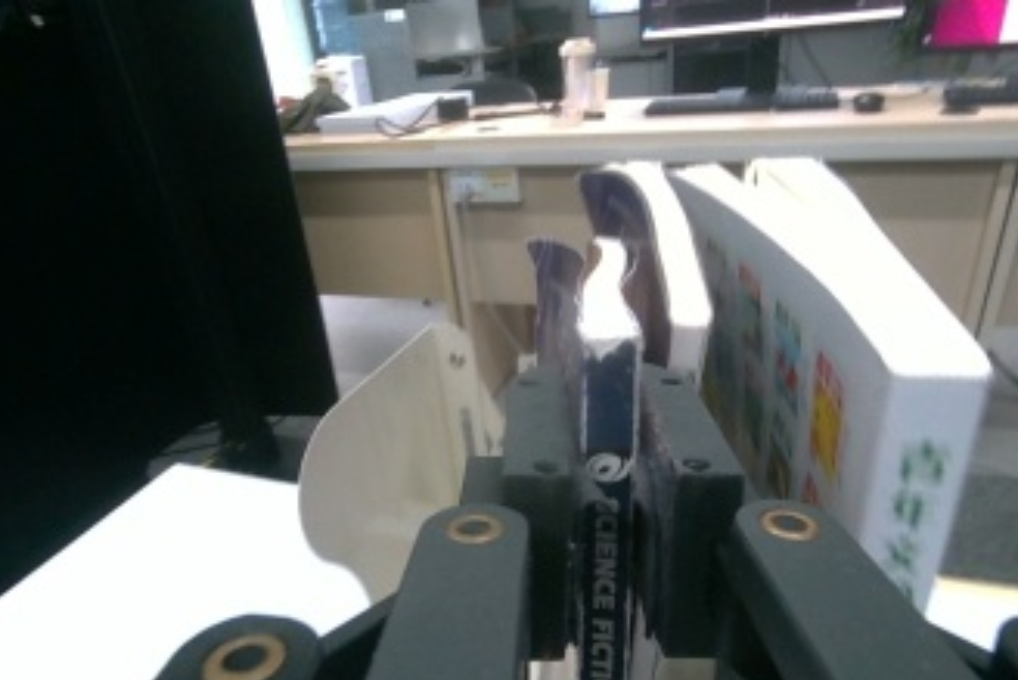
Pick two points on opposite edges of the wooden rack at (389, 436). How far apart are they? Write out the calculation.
Physical span ~ 14.1 cm
Edge pixels: (321, 555), (473, 346)
Span in pixels = sqrt((473 - 321)**2 + (555 - 346)**2) = 258 px
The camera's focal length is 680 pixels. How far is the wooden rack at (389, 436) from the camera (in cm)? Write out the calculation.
Distance = focal length * physical span / span in pixels = 680 * 14.1 / 258 = 37.2 cm
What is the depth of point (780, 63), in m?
1.766
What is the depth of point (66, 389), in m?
1.337
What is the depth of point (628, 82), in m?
3.671
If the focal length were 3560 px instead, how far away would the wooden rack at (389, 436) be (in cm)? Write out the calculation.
Distance = focal length * physical span / span in pixels = 3560 * 14.1 / 258 = 194.6 cm
